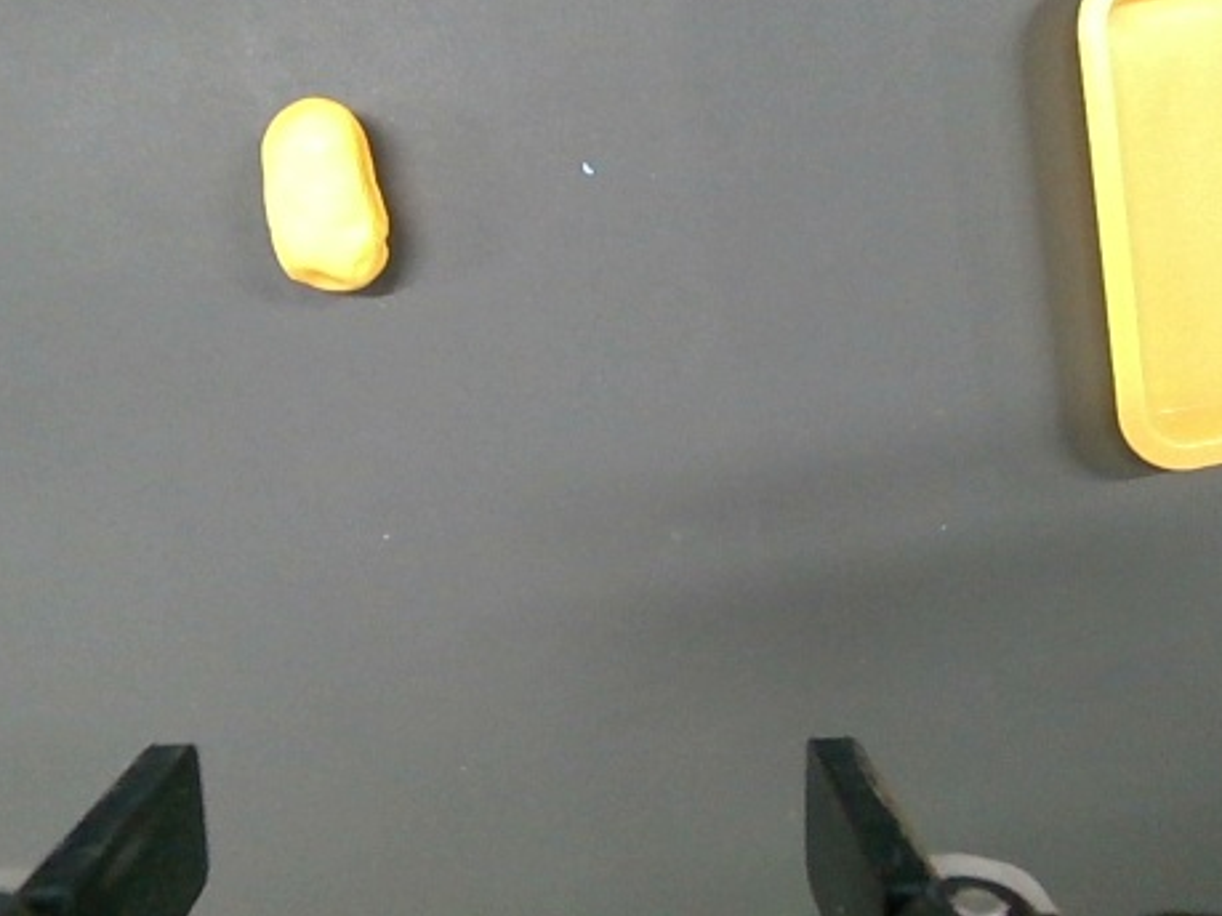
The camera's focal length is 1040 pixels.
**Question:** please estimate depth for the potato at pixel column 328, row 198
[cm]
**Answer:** It's roughly 48.9 centimetres from the lens.

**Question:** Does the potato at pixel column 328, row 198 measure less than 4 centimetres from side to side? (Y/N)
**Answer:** N

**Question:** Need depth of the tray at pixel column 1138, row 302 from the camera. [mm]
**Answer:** 540 millimetres.

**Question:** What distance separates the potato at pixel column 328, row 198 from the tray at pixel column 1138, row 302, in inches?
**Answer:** That's roughly 16.5 inches.

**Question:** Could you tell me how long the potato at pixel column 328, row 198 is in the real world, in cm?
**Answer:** About 9.1 centimetres, I think.

